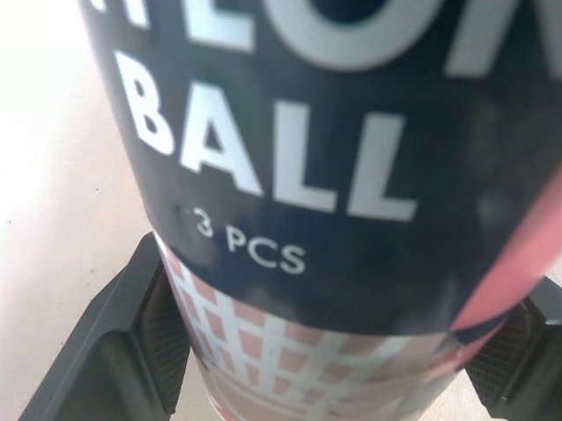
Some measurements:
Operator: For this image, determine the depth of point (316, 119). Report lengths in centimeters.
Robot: 3.5 centimeters
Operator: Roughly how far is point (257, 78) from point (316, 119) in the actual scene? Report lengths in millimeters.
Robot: 7 millimeters
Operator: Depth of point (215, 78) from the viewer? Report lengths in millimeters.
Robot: 36 millimeters
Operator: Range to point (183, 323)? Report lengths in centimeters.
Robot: 7.1 centimeters
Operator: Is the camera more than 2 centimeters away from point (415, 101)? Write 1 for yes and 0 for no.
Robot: 1
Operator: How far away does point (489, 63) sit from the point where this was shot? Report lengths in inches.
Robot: 1.2 inches
